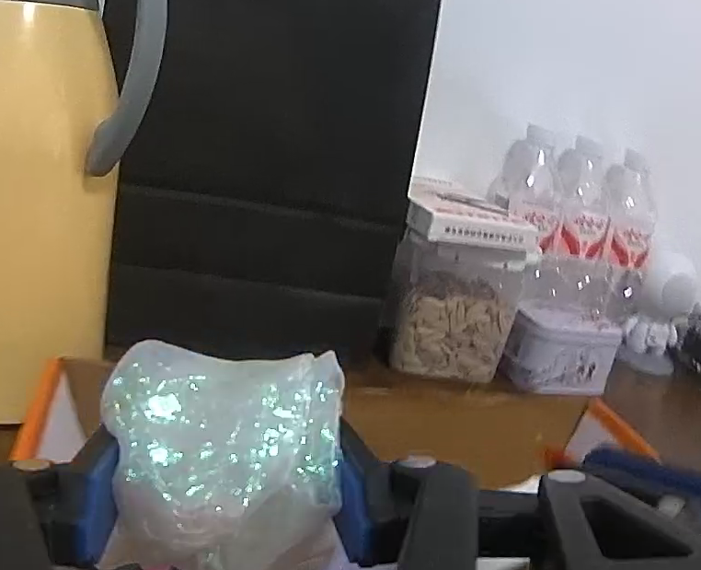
> Tell me the distance between the camera and the surface at <285, 547>.
Around 5.0 inches.
> Which one's further back, the surface at <397, 419> or the surface at <71, 543>?
The surface at <397, 419>.
> How far from the camera would you say the surface at <260, 143> is?
Around 19.9 inches.
> Compared with the surface at <82, 489>, is the surface at <504, 303> closer to the camera? Answer yes or no.
No.
> Does the gap between the lens and the surface at <432, 194> exceed 10 inches? Answer yes or no.
Yes.
> If I drew a straight line from the surface at <82, 489> to the surface at <397, 419>, how long would it be?
Around 11.6 inches.
> Please compute the straight-line distance between the surface at <71, 543> and the surface at <504, 303>.
Around 20.2 inches.
